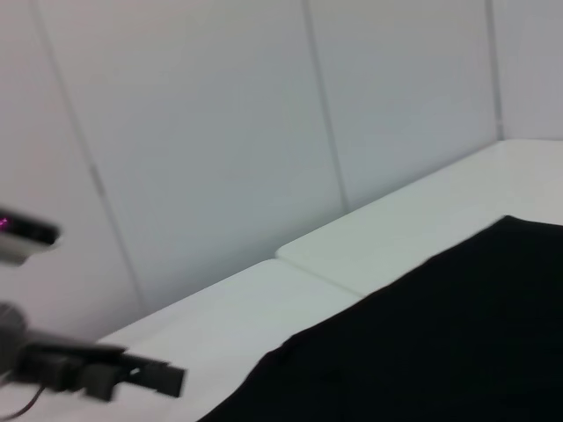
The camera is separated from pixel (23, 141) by 0.721 metres.
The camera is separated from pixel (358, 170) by 0.960 metres.
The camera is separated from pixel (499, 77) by 1.038 metres.
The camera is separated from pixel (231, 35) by 0.799 metres.
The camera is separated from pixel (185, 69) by 0.785 metres.
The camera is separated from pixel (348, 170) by 0.952 metres.
